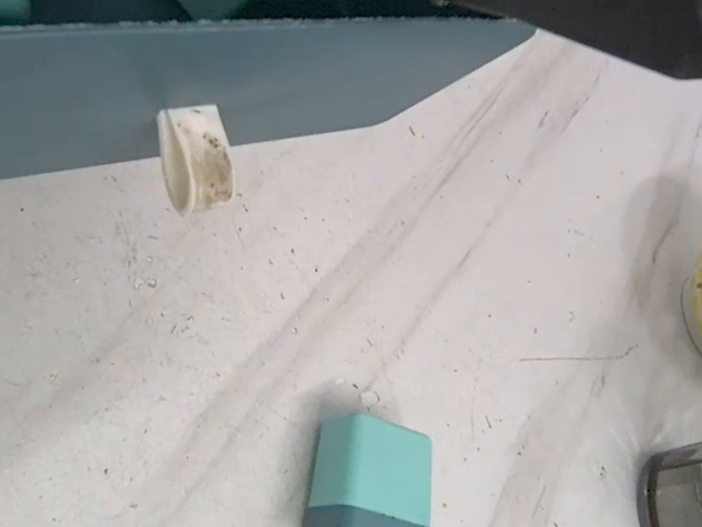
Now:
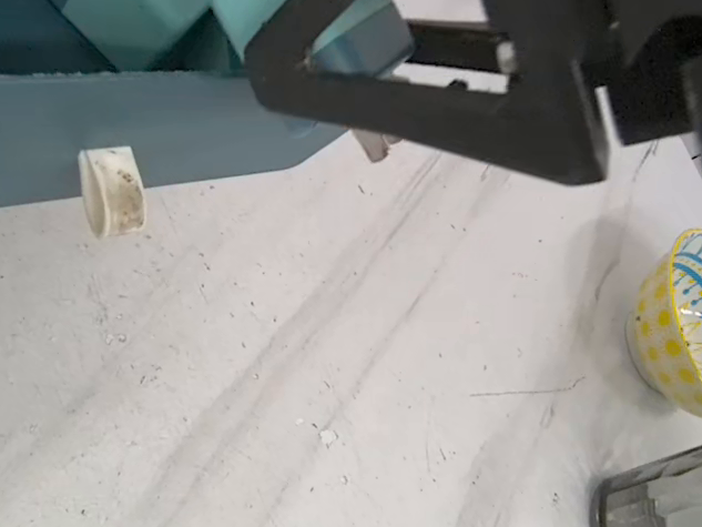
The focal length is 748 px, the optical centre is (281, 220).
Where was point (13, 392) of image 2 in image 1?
[33, 338]
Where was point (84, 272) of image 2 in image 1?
[113, 209]
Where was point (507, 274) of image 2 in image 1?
[562, 232]
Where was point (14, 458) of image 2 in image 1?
[33, 411]
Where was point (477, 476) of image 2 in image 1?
[523, 446]
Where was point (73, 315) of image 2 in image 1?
[100, 256]
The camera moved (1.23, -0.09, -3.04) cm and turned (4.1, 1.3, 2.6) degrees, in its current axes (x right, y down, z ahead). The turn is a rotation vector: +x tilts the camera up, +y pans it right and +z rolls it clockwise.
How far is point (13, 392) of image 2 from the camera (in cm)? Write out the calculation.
Same point in image 1: (33, 338)
Lens distortion: small, but non-square pixels can throw off triangulation
Estimated depth ≈ 26.7 cm
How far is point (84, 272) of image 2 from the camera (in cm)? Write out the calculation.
Same point in image 1: (113, 209)
Lens distortion: small
With the camera's turn undone = (113, 209) rotated by (-4.1, -1.3, -2.6) degrees = (96, 271)
Disparity in x = 96 - 84 = 12 px
Pixels from centre = 96 - 281 = -185 px
Depth = (focal length × move right - pixels from centre × move ahead) / disparity = (748 × 1.23 - (-185) × (-3.04)) / 12 = (920.04 - 562.4) / 12 = 357.64 / 12 = 29.8 cm
